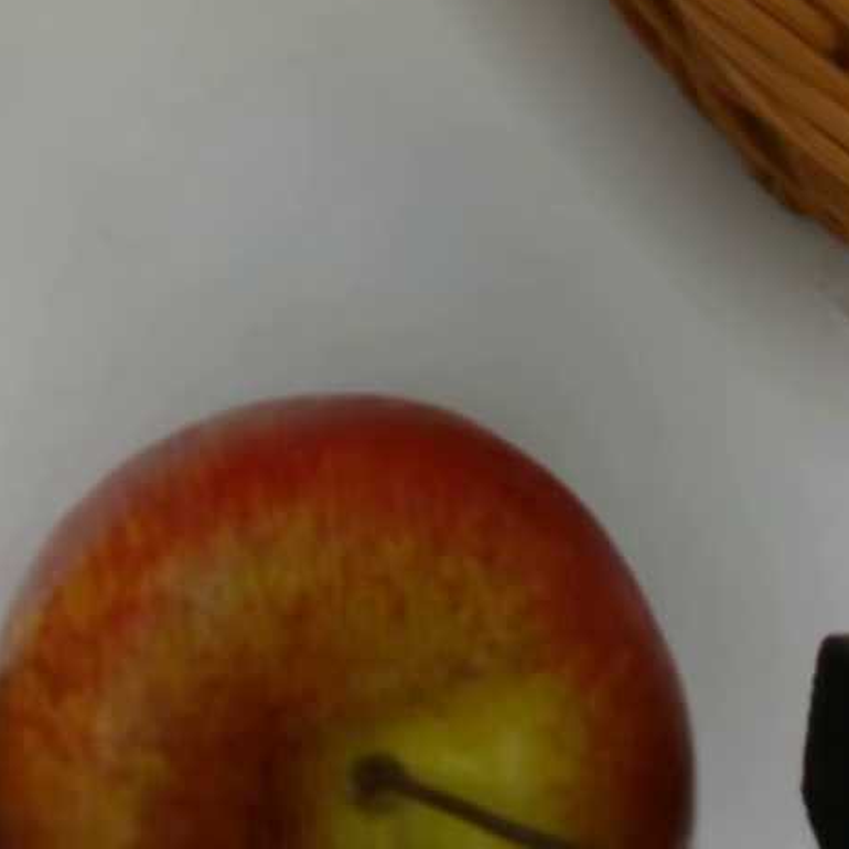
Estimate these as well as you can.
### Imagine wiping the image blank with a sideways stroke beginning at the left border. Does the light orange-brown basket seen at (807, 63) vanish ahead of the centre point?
no

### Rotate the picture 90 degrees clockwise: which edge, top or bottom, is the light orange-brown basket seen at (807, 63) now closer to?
bottom

